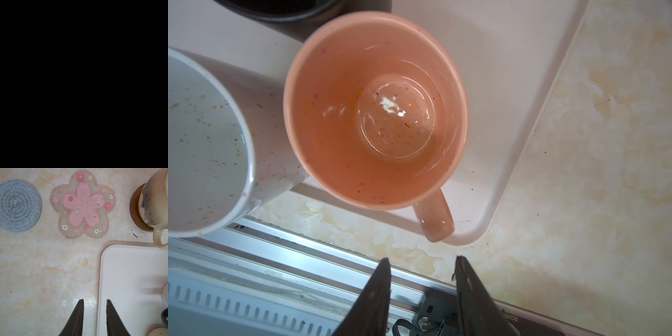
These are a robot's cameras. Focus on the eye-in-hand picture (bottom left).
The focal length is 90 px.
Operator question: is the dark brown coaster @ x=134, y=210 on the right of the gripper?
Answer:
yes
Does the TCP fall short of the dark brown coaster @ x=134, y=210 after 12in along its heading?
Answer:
no
